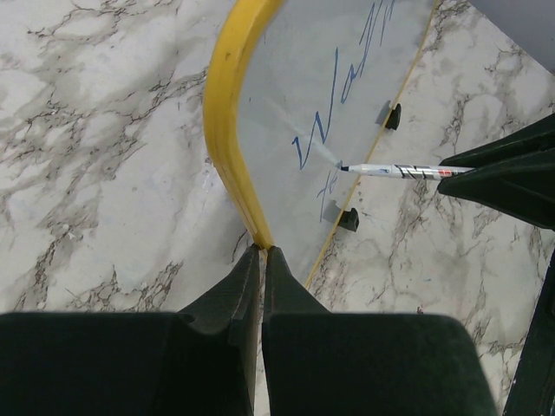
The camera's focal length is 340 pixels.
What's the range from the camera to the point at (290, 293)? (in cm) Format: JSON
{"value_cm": 9.2}
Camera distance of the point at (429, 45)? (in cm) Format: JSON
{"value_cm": 46.5}
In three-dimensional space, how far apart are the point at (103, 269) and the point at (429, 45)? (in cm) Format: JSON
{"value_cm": 48.8}
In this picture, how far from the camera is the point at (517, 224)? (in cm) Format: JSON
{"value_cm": 43.6}
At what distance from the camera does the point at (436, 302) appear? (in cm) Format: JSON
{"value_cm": 37.7}
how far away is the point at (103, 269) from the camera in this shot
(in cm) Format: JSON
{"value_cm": 29.3}
